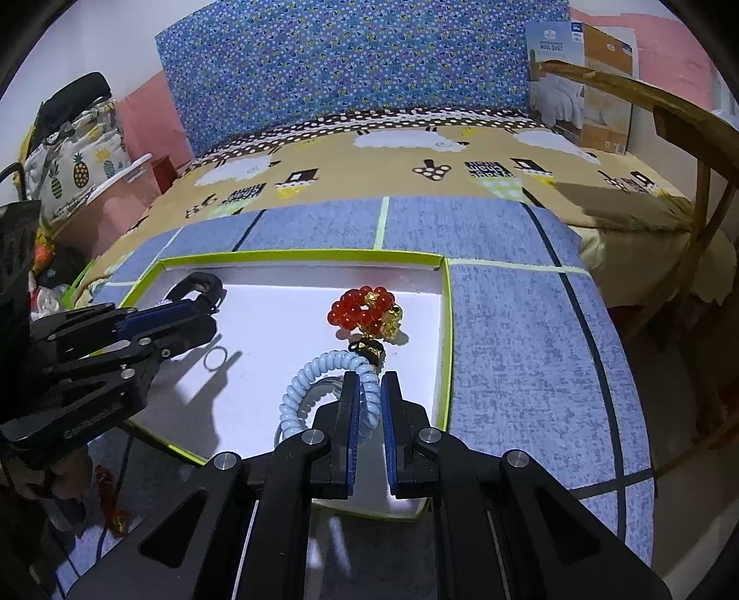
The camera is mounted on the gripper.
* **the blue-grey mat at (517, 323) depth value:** 17 centimetres.
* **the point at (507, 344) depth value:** 16 centimetres.
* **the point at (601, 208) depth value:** 37 centimetres.
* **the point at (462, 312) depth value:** 18 centimetres.
